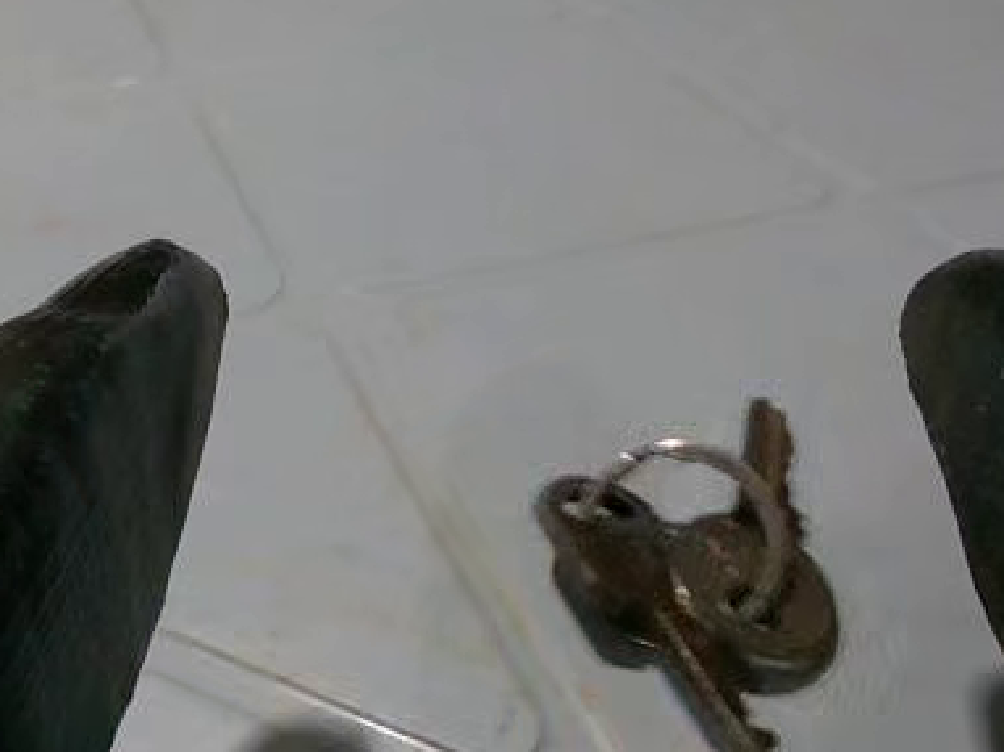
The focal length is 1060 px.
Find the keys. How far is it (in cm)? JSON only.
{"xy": [697, 582], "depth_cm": 13.1}
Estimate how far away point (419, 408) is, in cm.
16.5
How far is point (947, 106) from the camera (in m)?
0.247
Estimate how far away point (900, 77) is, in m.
0.262
